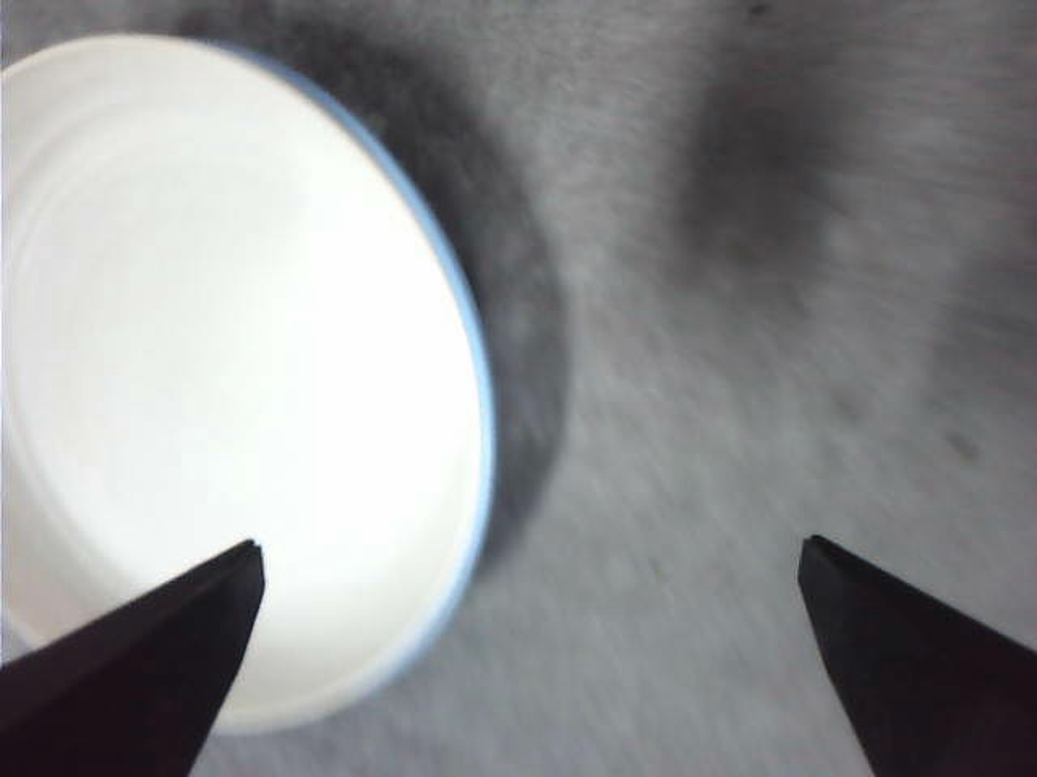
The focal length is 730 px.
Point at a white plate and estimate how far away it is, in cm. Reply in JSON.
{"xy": [243, 347], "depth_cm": 21.6}
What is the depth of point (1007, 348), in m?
0.154
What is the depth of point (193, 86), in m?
0.185
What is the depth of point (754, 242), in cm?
16.7
